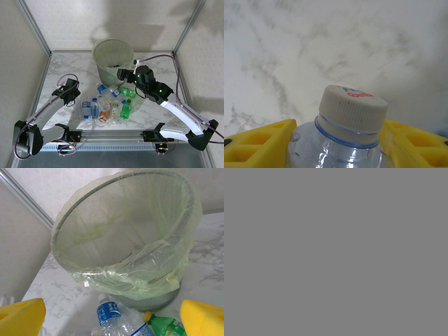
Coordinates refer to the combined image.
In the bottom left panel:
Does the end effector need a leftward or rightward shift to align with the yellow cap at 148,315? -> right
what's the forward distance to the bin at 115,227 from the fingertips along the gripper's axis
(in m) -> around 0.344 meters
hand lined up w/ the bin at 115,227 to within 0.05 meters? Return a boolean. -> true
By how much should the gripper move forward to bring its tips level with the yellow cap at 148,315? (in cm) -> around 17.8 centimeters
